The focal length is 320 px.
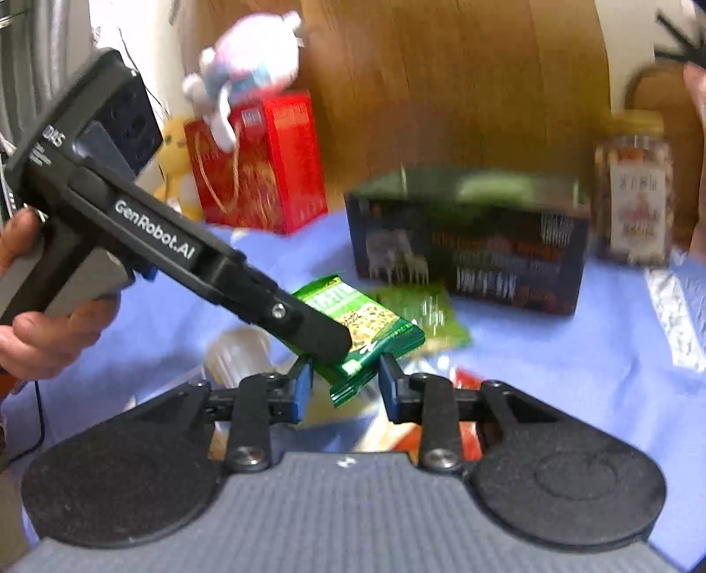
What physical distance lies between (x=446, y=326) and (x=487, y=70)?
317mm

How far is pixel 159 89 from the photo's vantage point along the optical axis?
0.621 metres

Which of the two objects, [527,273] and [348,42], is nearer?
[527,273]

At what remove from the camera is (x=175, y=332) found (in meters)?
0.285

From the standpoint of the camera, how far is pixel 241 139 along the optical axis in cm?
41.1

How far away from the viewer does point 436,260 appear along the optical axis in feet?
0.854

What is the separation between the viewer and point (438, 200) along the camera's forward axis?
23.5cm

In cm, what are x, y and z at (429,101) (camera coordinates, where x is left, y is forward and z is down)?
(-11.2, 37.5, -23.8)

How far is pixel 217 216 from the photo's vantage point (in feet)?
1.718

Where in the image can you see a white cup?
[238, 352]

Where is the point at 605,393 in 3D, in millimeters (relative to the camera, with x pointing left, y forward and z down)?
(-153, 138, 65)

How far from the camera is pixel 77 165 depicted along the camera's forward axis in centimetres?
8.6

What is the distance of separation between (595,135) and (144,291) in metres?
0.607

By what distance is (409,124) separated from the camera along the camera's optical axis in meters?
0.408

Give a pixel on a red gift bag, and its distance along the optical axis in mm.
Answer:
(260, 172), 425 mm

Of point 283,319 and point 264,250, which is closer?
point 283,319

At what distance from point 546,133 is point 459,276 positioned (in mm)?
243

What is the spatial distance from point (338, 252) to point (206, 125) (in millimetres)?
305

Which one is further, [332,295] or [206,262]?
[332,295]
